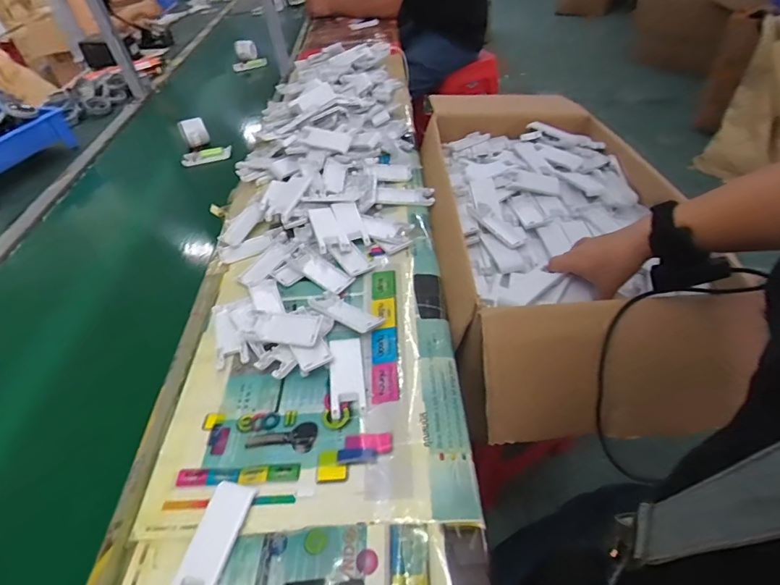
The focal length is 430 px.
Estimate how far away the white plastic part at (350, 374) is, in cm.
49.5
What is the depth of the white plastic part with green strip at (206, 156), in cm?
97.0
